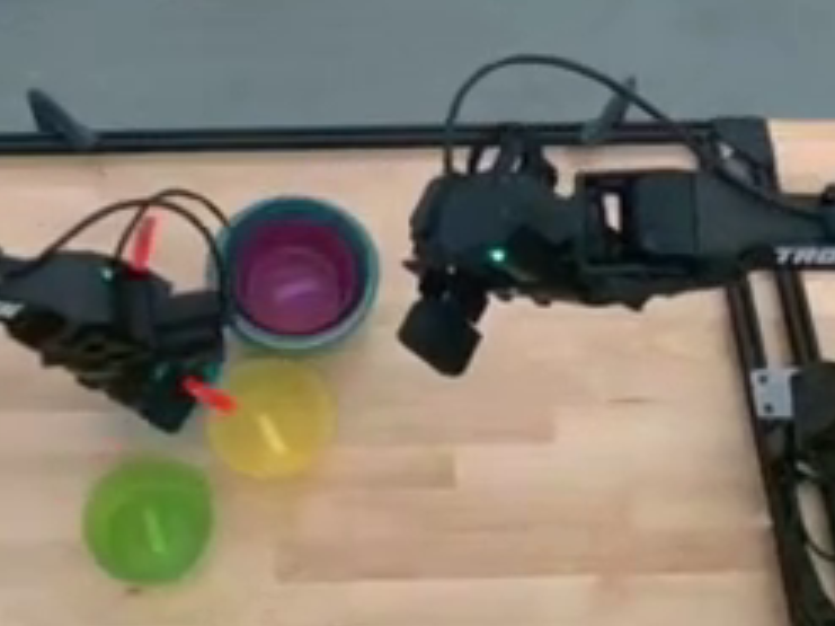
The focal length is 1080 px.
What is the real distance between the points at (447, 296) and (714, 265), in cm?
21.2
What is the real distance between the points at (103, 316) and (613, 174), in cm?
37.9
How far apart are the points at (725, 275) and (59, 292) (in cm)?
46.1
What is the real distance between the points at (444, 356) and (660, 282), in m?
0.18
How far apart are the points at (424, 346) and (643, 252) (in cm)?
18.5
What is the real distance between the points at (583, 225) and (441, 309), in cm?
13.9
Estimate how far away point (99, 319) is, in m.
0.80
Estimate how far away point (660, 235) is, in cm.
66.3
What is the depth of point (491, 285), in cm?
79.4
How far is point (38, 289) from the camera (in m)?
0.79
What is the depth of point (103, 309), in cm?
80.7
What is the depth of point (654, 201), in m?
0.68
